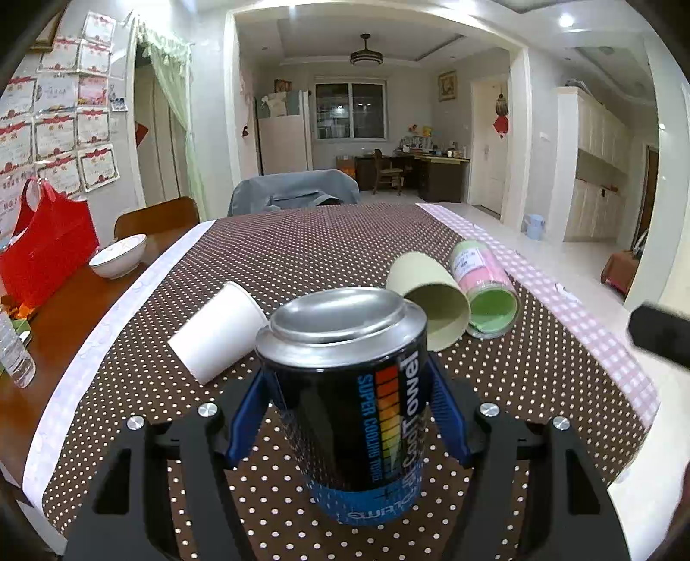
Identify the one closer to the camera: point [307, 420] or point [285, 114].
point [307, 420]
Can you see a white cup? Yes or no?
yes
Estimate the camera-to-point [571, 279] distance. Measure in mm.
1740 mm
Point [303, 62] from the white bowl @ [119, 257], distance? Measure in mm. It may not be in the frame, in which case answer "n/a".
4813 mm
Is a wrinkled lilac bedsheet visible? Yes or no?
no
